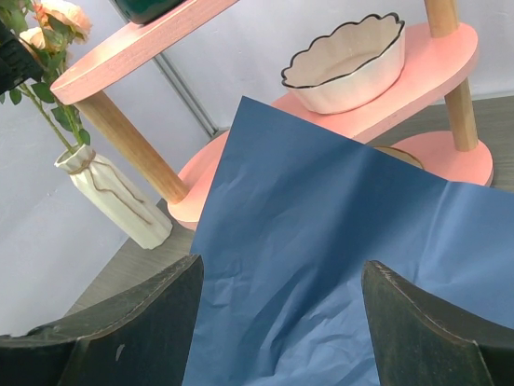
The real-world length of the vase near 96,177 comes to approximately 9.3 inches.
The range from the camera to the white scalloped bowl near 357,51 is 17.5 inches.
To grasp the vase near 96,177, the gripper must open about 3.0 inches.
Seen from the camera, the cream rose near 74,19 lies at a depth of 22.6 inches.
